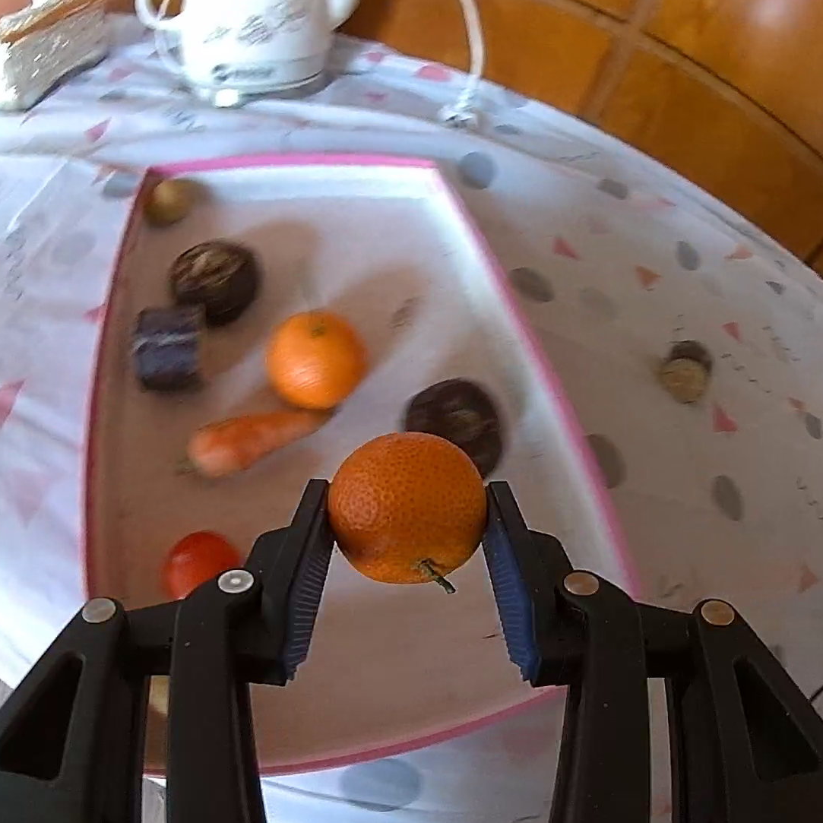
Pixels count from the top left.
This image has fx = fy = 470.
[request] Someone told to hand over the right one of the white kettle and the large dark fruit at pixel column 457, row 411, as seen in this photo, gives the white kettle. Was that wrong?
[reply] yes
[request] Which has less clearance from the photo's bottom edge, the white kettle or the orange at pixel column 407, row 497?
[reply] the orange
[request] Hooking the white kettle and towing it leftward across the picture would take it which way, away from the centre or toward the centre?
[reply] away from the centre
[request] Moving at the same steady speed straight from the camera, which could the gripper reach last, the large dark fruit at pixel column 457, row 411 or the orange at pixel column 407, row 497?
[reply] the large dark fruit
